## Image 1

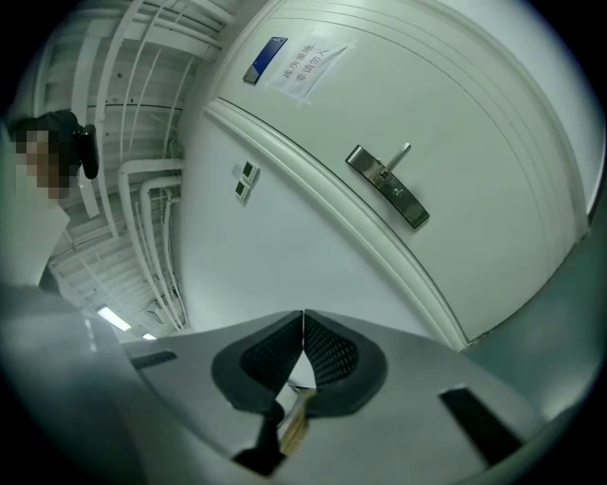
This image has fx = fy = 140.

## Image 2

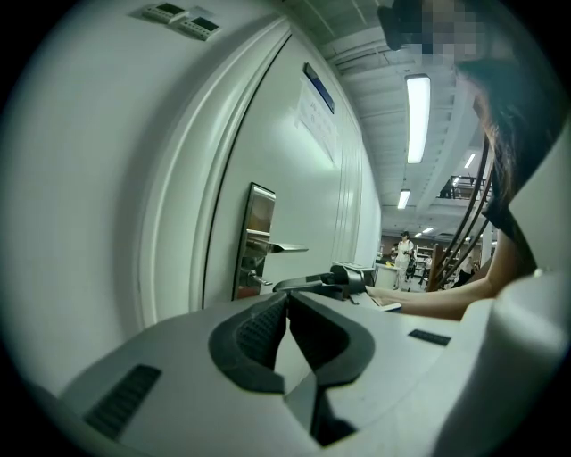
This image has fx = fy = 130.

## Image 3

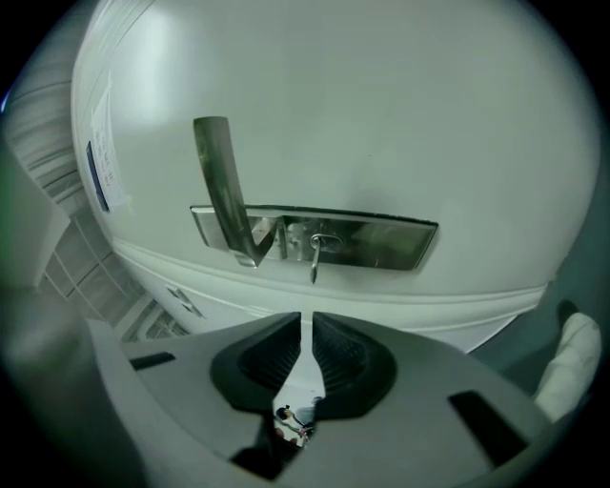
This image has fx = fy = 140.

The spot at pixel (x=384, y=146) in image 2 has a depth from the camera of 1584 mm.
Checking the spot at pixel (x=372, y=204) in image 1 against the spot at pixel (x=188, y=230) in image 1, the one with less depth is the spot at pixel (x=372, y=204) in image 1.
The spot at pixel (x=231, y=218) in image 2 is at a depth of 254 mm.
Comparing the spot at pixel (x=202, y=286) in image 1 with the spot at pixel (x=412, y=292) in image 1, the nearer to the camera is the spot at pixel (x=412, y=292) in image 1.
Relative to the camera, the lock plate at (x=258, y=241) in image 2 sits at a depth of 294 mm.
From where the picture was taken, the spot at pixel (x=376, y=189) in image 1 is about 443 mm away.
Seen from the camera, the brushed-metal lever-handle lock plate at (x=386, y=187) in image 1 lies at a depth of 416 mm.
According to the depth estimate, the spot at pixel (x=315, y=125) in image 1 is 446 mm from the camera.
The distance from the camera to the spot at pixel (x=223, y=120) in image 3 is 73 mm.
